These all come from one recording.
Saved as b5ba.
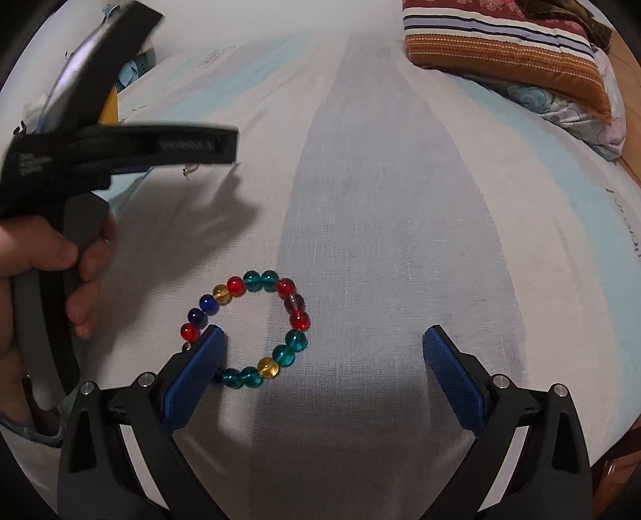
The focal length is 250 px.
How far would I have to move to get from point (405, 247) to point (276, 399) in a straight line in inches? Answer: 4.2 inches
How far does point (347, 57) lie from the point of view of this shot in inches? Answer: 20.1 inches
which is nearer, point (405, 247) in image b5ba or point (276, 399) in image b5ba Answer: point (276, 399) in image b5ba
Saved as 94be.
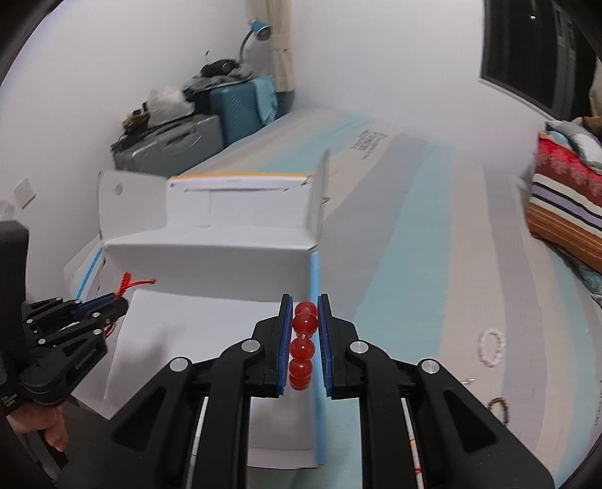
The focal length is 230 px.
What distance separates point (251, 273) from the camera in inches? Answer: 12.0 inches
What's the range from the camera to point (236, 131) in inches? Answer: 37.3 inches
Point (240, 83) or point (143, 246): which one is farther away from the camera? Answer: point (240, 83)
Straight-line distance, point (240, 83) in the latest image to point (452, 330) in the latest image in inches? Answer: 47.6 inches
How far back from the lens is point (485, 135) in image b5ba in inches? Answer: 9.3 inches
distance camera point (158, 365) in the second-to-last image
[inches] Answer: 3.9 inches
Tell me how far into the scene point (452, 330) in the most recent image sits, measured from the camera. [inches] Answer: 12.4 inches
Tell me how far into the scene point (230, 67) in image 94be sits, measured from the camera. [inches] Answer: 32.2 inches
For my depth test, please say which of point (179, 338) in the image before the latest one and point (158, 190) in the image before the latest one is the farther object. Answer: point (158, 190) in the image before the latest one
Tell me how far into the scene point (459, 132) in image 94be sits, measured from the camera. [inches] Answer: 33.2 inches
